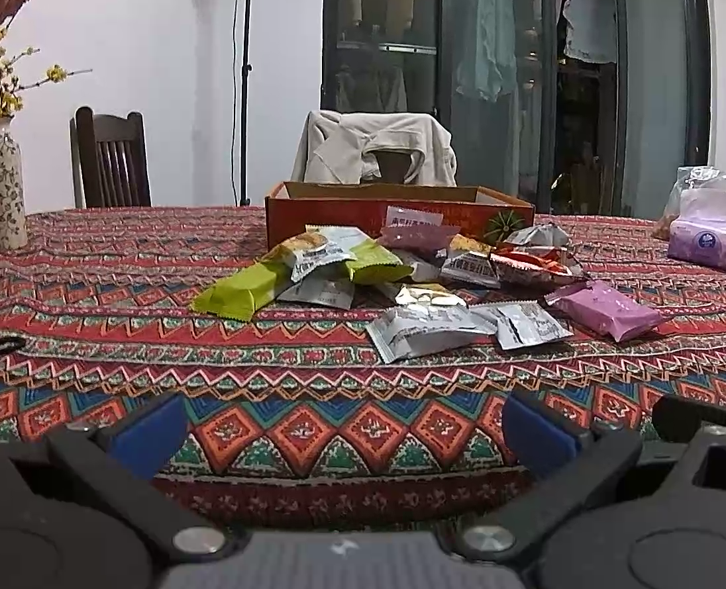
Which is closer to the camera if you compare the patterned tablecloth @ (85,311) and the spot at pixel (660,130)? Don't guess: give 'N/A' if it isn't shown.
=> The patterned tablecloth @ (85,311).
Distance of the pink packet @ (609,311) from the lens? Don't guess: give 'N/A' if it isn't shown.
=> 365 mm.
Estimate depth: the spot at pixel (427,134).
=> 1545 mm.
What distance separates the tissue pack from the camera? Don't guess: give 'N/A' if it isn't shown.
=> 607 mm.
